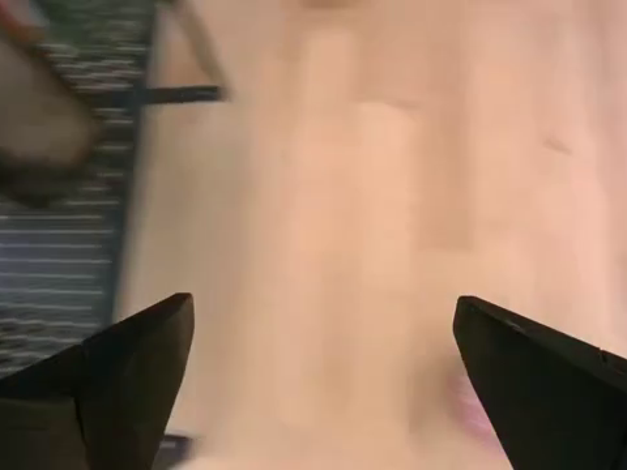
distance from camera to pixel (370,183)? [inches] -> Pixel (370,183) sits about 14 in away.
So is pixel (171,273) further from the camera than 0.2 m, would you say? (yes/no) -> yes
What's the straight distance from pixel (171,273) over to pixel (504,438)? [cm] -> It comes to 31 cm.
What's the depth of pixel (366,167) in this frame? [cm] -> It's 36 cm away.
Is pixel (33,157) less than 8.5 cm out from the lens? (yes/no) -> no
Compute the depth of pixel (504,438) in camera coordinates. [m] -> 0.09 m, roughly.
